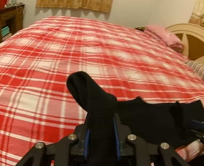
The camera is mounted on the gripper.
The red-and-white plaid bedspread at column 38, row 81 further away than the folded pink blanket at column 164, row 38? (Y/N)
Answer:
N
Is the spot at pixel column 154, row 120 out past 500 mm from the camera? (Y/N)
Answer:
N
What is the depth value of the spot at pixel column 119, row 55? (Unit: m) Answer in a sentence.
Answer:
From the lens, the spot at pixel column 119, row 55 is about 0.512 m away.
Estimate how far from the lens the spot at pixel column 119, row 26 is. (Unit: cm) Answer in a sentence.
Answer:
The camera sees the spot at pixel column 119, row 26 at a depth of 133.7 cm.
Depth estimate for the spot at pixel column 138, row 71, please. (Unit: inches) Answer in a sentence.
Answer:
From where the picture was taken, the spot at pixel column 138, row 71 is about 17.3 in away.
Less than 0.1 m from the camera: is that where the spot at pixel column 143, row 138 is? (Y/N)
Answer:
N
